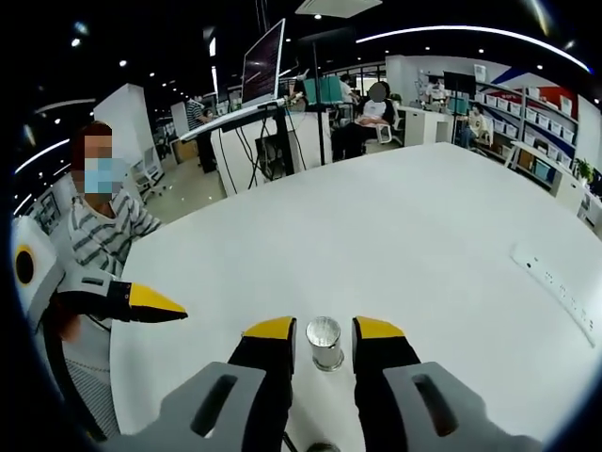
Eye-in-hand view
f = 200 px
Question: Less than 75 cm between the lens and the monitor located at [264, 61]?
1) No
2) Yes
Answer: 2

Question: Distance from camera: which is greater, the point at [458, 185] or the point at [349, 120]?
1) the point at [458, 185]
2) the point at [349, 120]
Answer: 2

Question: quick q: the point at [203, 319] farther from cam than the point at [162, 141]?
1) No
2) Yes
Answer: 1

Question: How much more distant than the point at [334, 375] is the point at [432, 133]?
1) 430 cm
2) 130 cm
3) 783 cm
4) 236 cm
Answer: 4

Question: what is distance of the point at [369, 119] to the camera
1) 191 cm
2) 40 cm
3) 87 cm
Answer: 1

